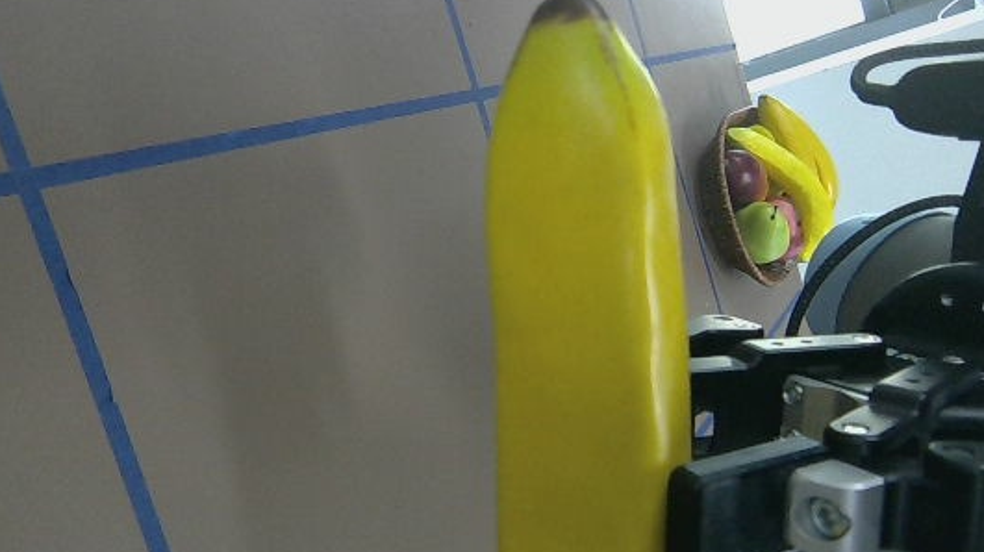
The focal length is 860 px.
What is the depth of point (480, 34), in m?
0.711
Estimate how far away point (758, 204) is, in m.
1.055
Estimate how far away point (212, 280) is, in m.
0.444
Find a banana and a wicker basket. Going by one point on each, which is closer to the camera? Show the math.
Banana: at (580, 212), depth ≈ 15.1 cm
Wicker basket: at (712, 180), depth ≈ 105.5 cm
Depths: 15.1 < 105.5
Answer: banana
